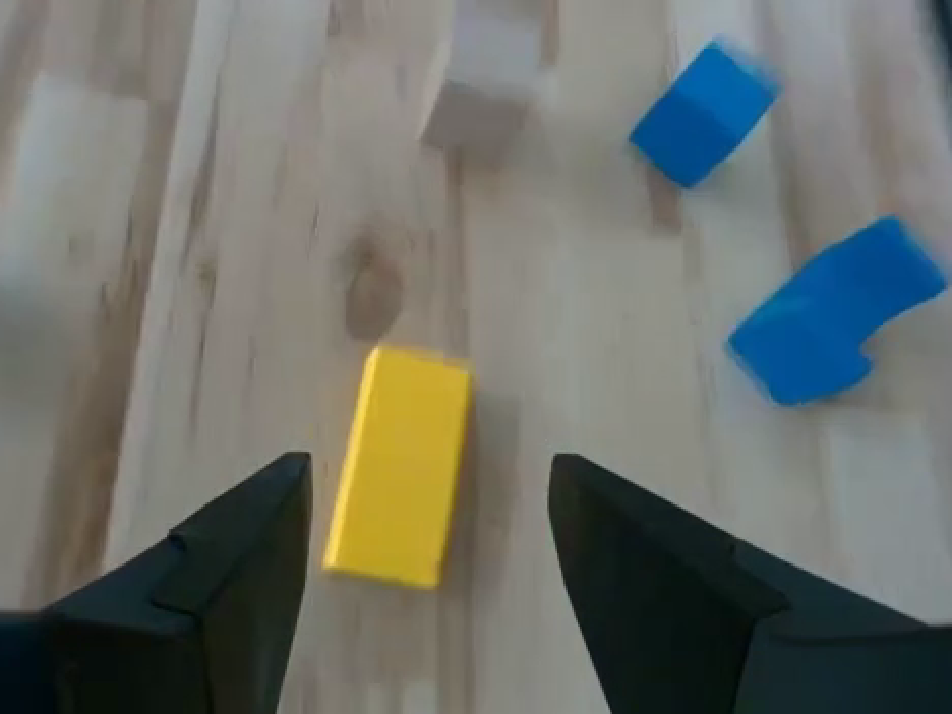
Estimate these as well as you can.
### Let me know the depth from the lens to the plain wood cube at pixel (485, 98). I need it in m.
0.20 m.

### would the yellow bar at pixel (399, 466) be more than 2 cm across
Yes.

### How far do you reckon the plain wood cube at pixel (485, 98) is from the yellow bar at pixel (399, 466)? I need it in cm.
12 cm.

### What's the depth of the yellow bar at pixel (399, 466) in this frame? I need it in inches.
7 in.

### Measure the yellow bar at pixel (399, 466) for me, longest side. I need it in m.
0.06 m.

